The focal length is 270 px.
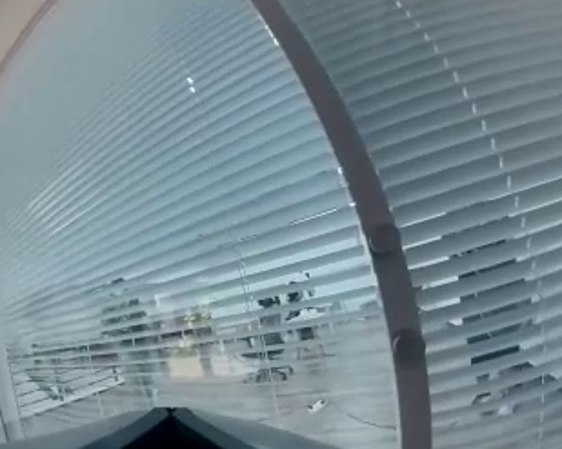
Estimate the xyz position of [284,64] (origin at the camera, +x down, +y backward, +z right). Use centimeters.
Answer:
(-22.3, -38.5, 1.6)

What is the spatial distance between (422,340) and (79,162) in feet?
2.140

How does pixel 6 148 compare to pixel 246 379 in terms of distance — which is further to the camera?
pixel 6 148

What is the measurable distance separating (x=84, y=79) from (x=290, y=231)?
1.978 feet

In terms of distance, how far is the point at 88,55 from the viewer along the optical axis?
1.755 feet

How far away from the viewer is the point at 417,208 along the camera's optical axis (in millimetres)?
314

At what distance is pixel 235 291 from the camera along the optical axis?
1.193ft

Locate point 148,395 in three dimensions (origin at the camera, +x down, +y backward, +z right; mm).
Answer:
(282, -359, -203)

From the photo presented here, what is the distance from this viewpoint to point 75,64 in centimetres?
54.5

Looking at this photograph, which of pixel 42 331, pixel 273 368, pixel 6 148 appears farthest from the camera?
pixel 6 148

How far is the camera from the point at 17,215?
20.54 inches

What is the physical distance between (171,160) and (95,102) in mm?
279

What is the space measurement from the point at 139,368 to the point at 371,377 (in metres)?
0.352

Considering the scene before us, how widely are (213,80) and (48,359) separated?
67.5 centimetres

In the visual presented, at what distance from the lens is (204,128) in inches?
16.29

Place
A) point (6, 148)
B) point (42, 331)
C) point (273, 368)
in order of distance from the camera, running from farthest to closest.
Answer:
point (6, 148) → point (42, 331) → point (273, 368)

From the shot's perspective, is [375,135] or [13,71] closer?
[375,135]

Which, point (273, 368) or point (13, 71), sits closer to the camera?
point (273, 368)

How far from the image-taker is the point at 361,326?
310 mm

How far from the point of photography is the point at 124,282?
408 millimetres

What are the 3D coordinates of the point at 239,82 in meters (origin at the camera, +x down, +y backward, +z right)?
(-0.213, -0.406, -0.051)

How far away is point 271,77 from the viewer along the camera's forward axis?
0.388 metres

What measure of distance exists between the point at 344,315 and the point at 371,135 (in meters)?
0.208
